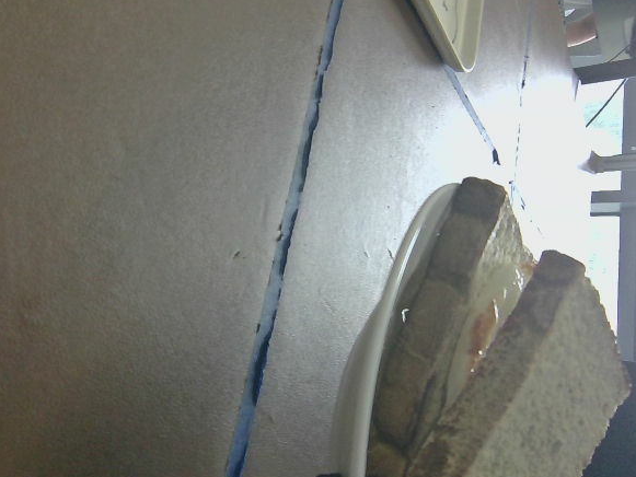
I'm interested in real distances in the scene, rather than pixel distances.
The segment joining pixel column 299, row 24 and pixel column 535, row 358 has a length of eighteen centimetres.
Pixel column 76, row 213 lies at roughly fourteen centimetres from the camera.
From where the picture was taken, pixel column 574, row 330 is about seventeen centimetres away.
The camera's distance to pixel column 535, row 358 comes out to sixteen centimetres.
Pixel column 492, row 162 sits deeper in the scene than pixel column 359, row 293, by twenty-six centimetres.
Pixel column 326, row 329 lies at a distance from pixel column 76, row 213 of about fifteen centimetres.
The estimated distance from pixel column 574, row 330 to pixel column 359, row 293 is fourteen centimetres.
